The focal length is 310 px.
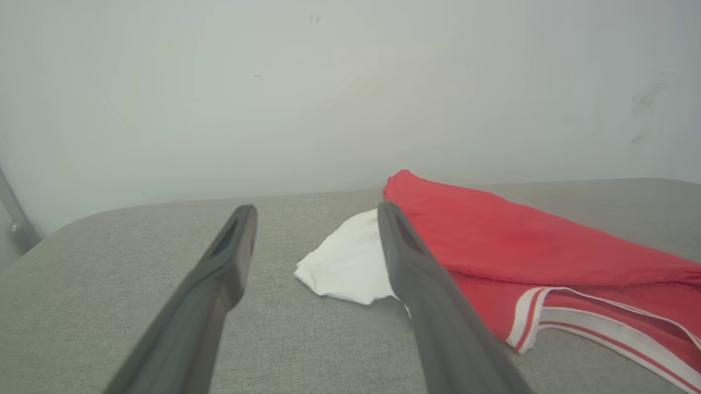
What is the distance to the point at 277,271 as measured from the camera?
0.30 m

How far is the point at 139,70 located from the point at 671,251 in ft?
2.63

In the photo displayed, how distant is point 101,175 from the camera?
1.899ft

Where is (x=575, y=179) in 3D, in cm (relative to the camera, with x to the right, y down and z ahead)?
(53.1, -4.1, 74.1)

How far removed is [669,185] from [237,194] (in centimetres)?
79.3

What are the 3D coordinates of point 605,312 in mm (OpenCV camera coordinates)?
(203, 92, 248)

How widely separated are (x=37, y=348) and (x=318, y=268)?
24.2cm

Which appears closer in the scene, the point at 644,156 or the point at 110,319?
the point at 110,319

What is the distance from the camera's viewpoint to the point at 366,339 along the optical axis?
24.0cm

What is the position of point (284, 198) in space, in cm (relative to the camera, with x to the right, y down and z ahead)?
(-10.1, 0.3, 46.0)

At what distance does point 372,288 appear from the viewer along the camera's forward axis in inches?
10.81

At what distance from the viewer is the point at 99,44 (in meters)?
0.48

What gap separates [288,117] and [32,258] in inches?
16.92

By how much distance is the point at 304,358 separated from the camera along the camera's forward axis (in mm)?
225

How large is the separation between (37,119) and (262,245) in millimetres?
556

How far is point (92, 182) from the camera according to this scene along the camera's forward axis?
0.58 m

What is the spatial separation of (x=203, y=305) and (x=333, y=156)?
572mm

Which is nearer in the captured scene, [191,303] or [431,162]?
[191,303]

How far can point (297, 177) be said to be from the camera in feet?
2.09

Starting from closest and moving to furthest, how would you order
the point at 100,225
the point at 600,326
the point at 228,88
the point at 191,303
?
the point at 191,303
the point at 600,326
the point at 100,225
the point at 228,88

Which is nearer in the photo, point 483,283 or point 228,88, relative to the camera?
point 483,283

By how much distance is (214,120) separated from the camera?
1.848 feet

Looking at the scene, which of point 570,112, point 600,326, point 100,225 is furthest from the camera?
point 570,112
